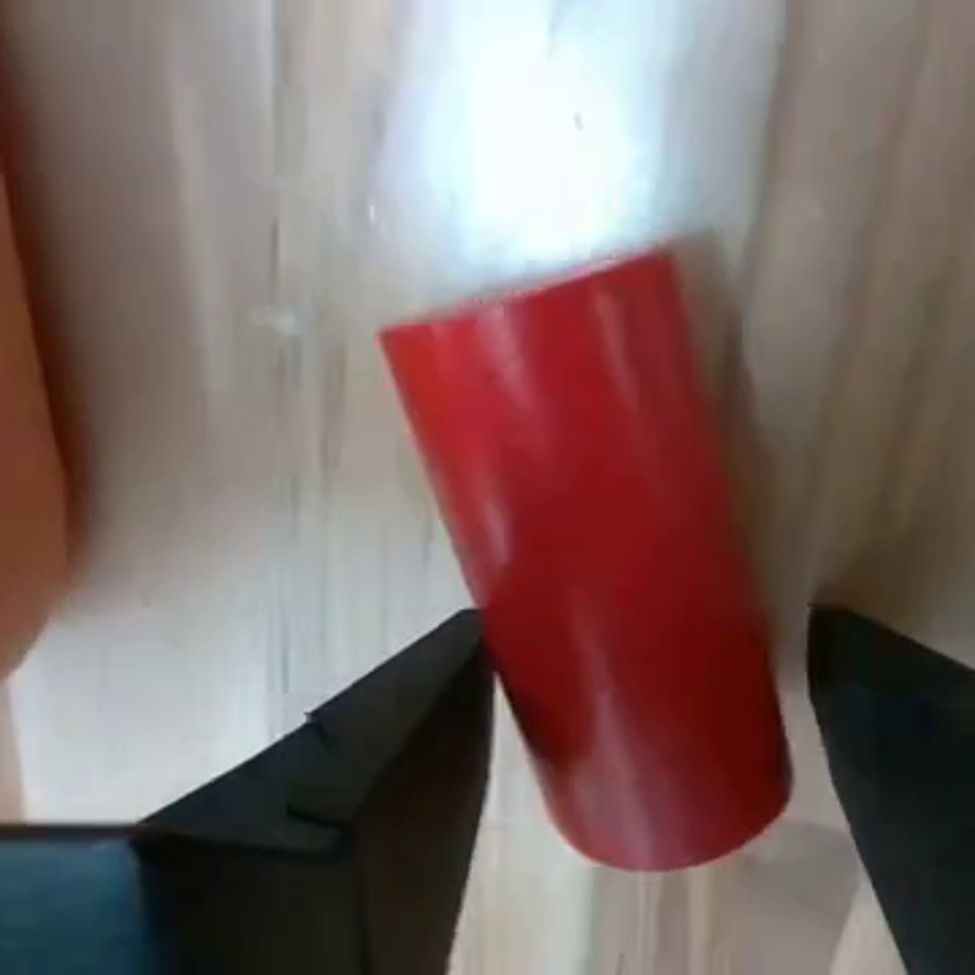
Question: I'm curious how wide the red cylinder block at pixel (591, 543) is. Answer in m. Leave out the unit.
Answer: 0.028

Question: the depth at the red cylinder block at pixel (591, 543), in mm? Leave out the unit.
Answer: 84

